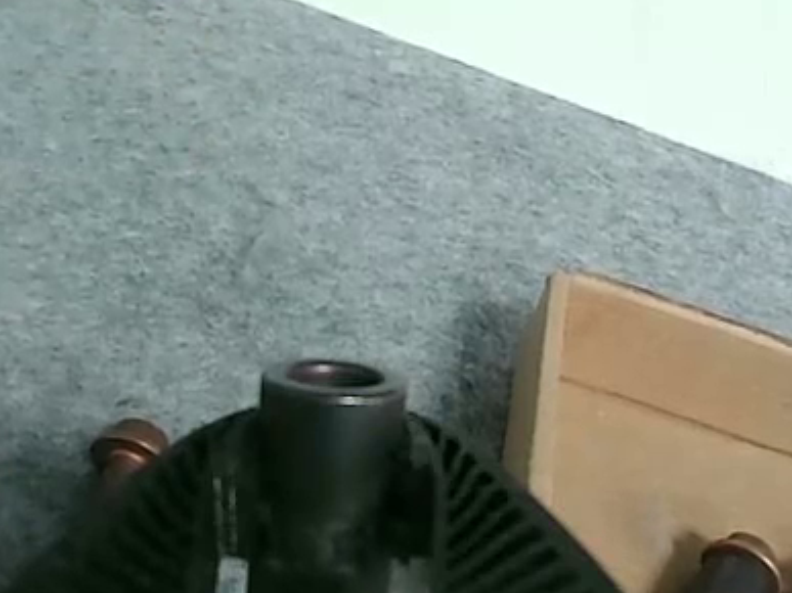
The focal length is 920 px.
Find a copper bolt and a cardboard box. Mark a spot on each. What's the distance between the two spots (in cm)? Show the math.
Copper bolt: at (132, 442), depth ≈ 22.7 cm
Cardboard box: at (672, 428), depth ≈ 29.4 cm
Gap in the image plane ≈ 15.4 cm
Depth gap = 29.4 - 22.7 = 6.7 cm
Distance = √(gap in the image plane² + depth gap²) = √(15.4² + 6.7²) = 16.8 cm
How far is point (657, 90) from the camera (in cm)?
44.3
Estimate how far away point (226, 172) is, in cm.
34.1
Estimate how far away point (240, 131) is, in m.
0.364
